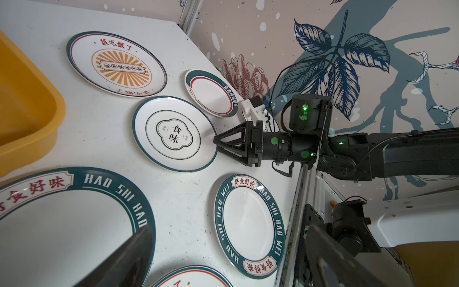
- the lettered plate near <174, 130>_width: 19 cm
